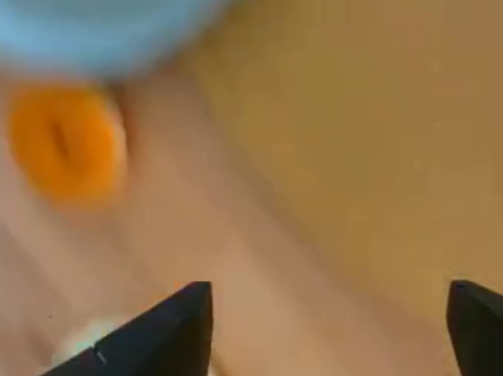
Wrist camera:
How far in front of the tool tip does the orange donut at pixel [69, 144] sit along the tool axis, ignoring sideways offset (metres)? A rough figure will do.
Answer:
Still 0.09 m.
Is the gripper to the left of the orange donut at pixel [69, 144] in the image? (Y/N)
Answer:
N.
